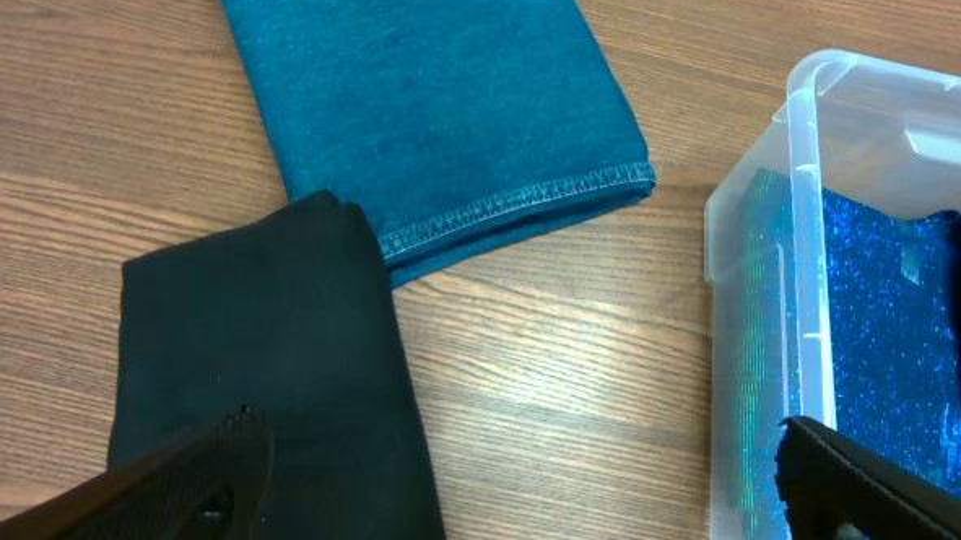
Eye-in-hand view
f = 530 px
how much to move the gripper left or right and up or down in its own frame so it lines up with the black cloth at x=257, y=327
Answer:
13.1 cm to the left / 7.8 cm down
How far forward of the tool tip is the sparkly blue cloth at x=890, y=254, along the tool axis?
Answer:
About 21.8 cm
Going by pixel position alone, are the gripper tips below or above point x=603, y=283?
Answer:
Below
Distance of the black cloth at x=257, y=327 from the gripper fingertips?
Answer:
About 21.1 cm
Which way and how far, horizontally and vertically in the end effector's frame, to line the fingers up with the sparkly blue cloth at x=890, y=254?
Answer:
22.7 cm to the right / 7.3 cm down
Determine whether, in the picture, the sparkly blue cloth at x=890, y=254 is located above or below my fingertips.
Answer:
Above
